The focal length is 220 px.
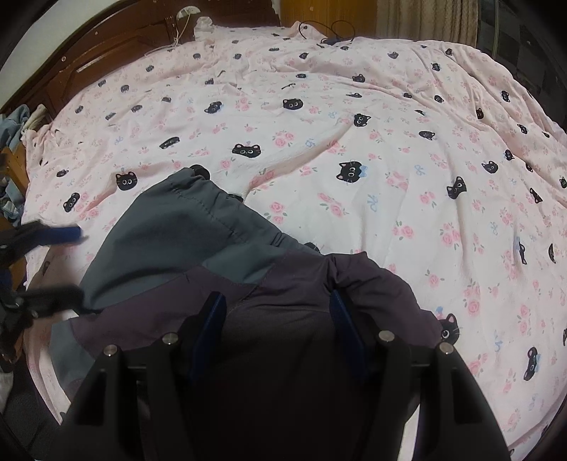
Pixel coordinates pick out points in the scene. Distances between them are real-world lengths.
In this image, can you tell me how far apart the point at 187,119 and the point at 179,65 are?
51.1 cm

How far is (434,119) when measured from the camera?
0.29 m

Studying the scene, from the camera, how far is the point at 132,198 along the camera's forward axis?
20.1cm

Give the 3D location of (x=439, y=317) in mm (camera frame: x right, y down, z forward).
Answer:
(114, 55, 116)

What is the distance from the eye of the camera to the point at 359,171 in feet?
0.68

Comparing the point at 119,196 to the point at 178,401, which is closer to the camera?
the point at 178,401

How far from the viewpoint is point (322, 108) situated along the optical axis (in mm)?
300

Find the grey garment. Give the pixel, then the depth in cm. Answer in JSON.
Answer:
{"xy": [170, 234], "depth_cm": 12.1}

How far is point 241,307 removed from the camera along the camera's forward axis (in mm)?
121

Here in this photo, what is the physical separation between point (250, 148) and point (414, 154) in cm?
20.4

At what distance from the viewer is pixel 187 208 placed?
12.5 centimetres

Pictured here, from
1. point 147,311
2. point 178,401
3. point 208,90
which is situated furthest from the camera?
point 208,90

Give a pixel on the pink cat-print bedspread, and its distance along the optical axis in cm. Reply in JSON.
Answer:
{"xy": [354, 149], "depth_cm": 22.9}

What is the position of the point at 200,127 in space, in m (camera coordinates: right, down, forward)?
(-0.114, -0.166, 0.278)

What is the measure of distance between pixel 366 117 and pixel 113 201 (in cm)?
35.7

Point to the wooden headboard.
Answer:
(106, 60)

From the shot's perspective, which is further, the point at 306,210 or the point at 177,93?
the point at 177,93

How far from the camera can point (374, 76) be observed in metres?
0.39

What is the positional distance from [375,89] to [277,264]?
501 mm

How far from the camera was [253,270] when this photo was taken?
130 millimetres
